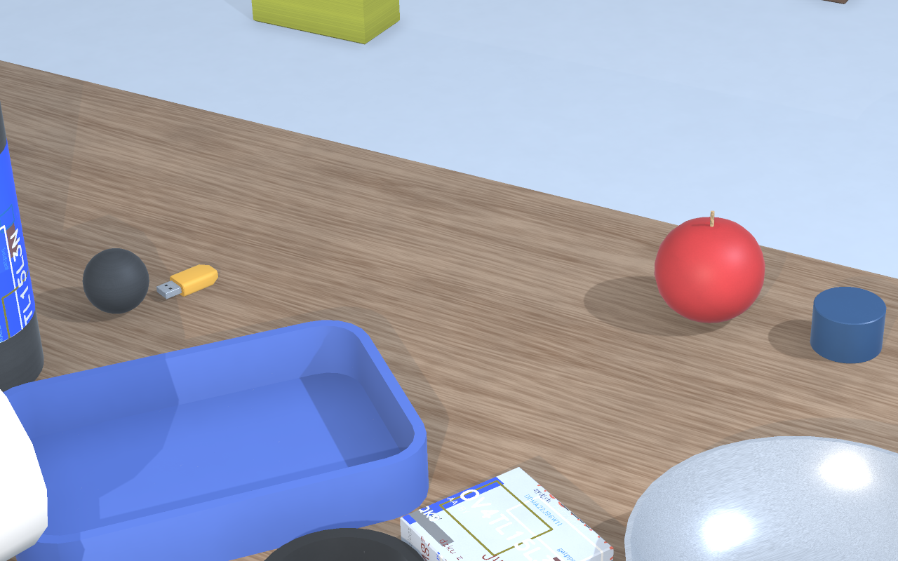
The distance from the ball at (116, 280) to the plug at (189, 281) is 58 millimeters.
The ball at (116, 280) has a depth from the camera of 1176 millimeters.
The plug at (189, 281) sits 1217 millimeters from the camera.
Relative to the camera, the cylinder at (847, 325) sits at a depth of 1115 millimeters.
